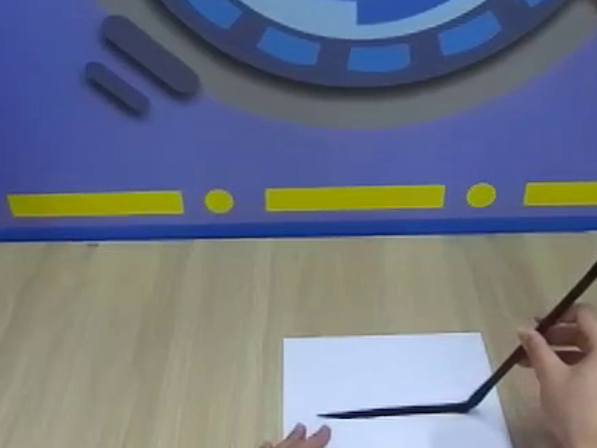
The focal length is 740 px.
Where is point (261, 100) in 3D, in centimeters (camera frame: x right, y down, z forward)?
(-4.2, -14.0, 83.3)

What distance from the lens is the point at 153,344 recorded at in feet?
2.62

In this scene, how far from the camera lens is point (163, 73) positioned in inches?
31.96

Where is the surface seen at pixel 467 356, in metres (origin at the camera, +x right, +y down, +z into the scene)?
(0.177, 0.138, 0.775)

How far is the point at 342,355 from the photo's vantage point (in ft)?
2.55

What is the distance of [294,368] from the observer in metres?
0.77

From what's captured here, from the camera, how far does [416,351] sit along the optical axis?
0.78 metres

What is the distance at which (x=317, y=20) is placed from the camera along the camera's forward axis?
76.9cm

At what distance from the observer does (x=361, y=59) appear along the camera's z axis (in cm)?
79.6

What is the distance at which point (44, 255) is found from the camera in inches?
36.47

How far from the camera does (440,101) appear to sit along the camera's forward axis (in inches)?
32.96

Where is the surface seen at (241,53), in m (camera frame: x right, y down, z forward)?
(-0.061, -0.186, 0.795)
